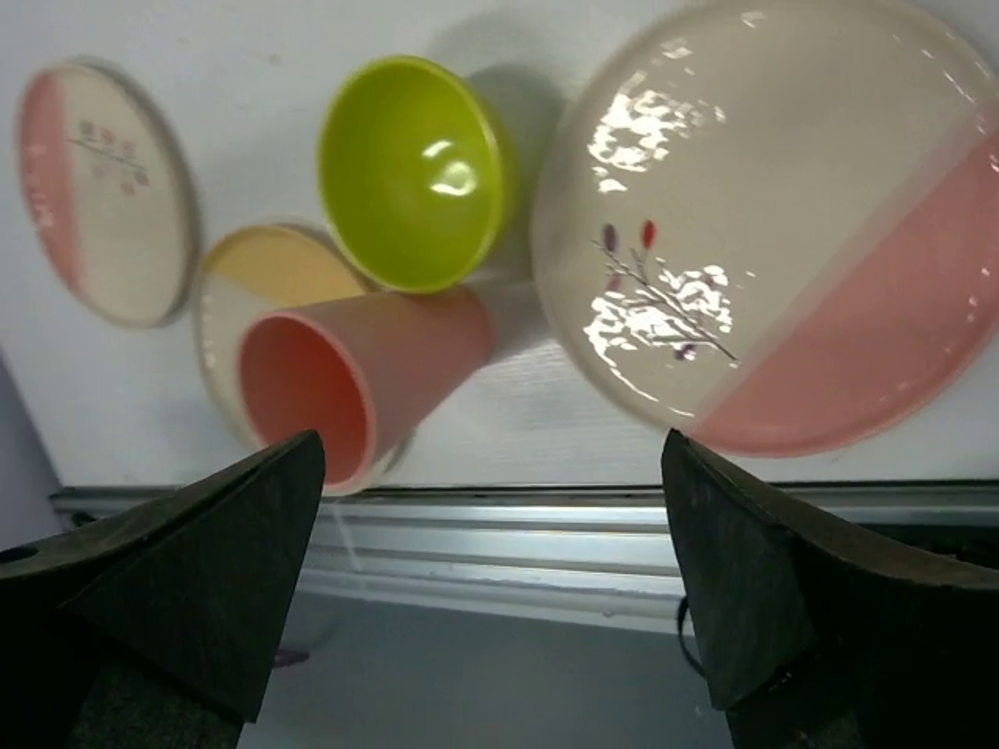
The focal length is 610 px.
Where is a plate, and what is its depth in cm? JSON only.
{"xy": [105, 188], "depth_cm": 49.4}
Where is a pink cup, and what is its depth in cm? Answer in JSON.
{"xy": [355, 370], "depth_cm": 25.9}
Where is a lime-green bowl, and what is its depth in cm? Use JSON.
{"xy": [417, 164], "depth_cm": 33.9}
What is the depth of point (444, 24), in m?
0.32
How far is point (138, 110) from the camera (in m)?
0.45
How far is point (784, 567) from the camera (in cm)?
8.2
